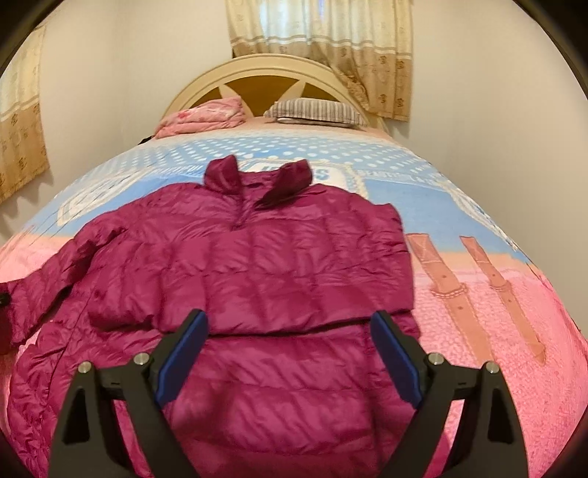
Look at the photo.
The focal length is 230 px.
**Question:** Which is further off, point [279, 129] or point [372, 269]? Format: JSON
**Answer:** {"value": "point [279, 129]"}

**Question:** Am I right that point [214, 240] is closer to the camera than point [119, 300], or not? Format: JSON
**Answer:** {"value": false}

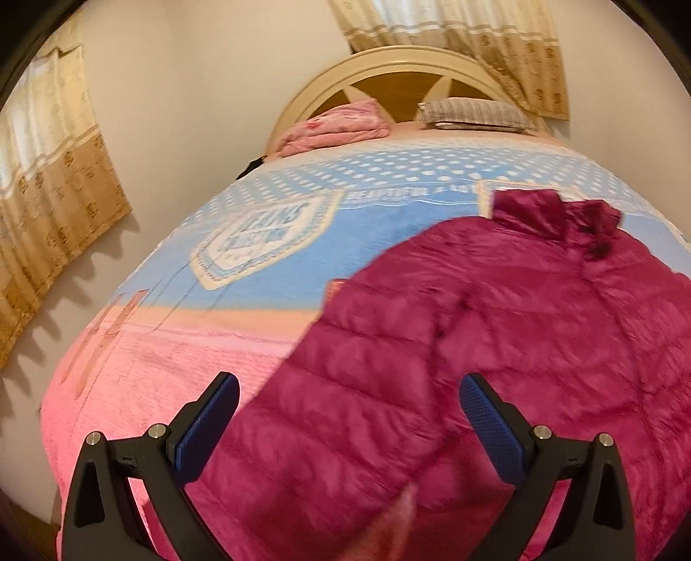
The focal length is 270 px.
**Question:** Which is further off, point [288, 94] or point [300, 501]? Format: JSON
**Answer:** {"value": "point [288, 94]"}

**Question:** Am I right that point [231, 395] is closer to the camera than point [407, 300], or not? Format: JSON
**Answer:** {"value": true}

